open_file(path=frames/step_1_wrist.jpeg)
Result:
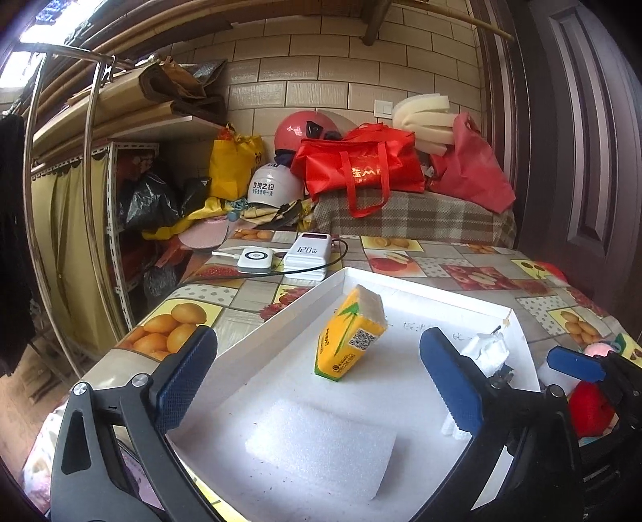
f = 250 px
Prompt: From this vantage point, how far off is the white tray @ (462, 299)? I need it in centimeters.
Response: 27.9 cm

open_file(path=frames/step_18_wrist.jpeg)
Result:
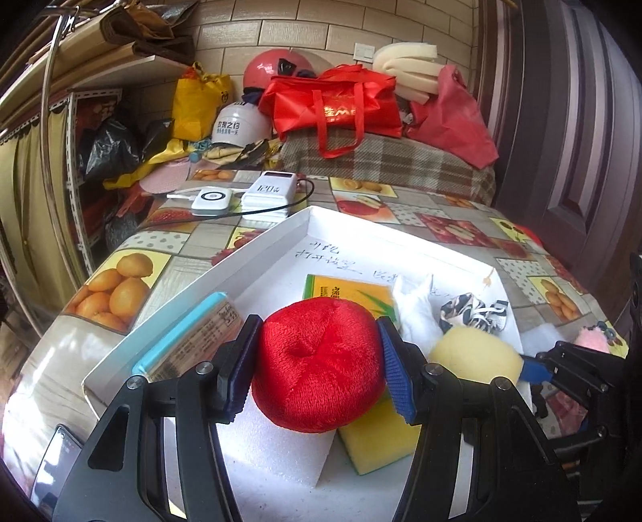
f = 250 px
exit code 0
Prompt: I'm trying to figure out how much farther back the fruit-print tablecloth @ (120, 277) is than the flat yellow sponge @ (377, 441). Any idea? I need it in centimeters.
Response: 9.2 cm

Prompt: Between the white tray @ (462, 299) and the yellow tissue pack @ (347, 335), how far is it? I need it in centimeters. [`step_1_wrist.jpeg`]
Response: 19.4 cm

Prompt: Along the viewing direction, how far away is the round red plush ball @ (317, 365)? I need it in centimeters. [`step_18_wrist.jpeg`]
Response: 9.1 cm

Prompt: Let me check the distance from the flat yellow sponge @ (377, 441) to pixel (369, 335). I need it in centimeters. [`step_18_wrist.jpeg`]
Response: 6.9 cm

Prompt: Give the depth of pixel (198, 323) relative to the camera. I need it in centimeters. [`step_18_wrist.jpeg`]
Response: 12.4 cm

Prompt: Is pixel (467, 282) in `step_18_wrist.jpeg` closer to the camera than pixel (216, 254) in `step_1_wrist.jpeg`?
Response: Yes

